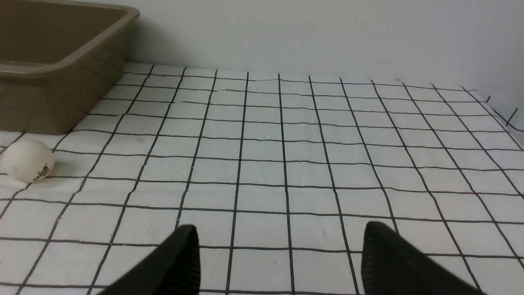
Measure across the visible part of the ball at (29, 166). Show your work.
Real size ≈ 3.8 cm
Edges: (12, 143), (40, 180)
Apparent size = √((40 − 12)² + (180 − 143)²) = 46 px
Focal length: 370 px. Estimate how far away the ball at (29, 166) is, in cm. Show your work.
Depth = focal length × real size / apparent size = 370 × 3.8 / 46 = 30.6 cm
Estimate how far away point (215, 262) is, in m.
0.287
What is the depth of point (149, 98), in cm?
47.4
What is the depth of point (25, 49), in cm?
51.7
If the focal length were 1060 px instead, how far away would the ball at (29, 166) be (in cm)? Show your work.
Depth = focal length × real size / apparent size = 1060 × 3.8 / 46 = 87.6 cm
